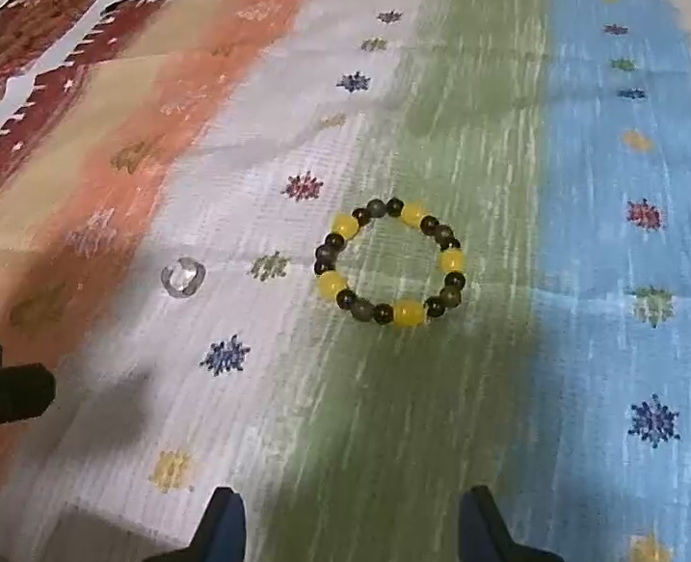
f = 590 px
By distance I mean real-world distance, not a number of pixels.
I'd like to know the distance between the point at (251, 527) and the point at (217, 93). 32.7 cm
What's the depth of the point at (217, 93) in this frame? 42.9 cm
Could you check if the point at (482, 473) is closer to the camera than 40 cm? yes
